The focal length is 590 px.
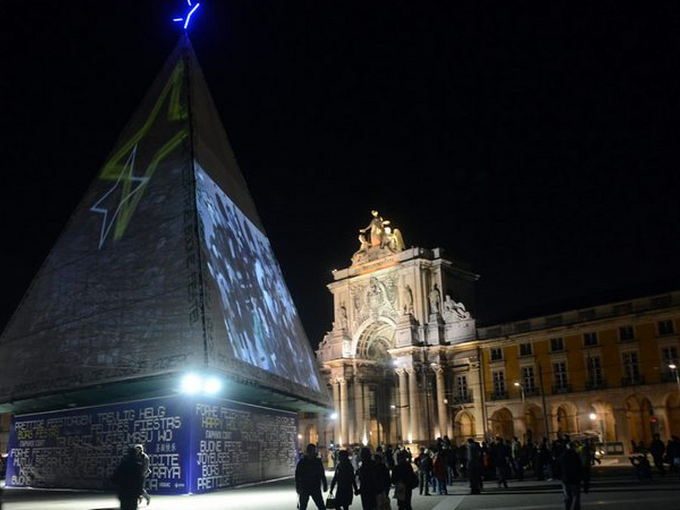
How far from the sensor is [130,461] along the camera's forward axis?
27.8 feet

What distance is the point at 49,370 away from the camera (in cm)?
1402

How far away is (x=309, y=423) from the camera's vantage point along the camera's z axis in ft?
192

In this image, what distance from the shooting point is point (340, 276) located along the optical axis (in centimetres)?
5604

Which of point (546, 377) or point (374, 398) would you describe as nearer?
point (546, 377)

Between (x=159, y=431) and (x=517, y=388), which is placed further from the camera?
(x=517, y=388)

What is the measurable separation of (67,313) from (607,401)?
120ft

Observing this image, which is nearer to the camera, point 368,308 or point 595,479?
point 595,479

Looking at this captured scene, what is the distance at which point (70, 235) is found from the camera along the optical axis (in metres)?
17.4

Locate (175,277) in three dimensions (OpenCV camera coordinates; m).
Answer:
(-3.75, 0.51, 13.43)

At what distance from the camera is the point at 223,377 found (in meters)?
12.5

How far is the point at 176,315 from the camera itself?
42.0 ft

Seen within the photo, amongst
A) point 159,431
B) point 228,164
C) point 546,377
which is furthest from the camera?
point 546,377

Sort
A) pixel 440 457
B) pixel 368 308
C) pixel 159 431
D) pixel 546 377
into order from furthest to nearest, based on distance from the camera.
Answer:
pixel 368 308 > pixel 546 377 > pixel 440 457 > pixel 159 431

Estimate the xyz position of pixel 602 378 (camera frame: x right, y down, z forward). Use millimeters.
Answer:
(17938, 8436, 40780)

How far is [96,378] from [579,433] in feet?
98.3

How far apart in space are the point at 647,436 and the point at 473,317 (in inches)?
611

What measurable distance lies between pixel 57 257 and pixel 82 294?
267 cm

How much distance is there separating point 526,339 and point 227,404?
1356 inches

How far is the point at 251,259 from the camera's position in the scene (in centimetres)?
1812

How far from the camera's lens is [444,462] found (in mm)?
17309

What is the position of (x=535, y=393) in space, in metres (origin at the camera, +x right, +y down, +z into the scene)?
(14.27, 10.12, 43.54)

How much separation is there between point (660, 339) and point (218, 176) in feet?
108
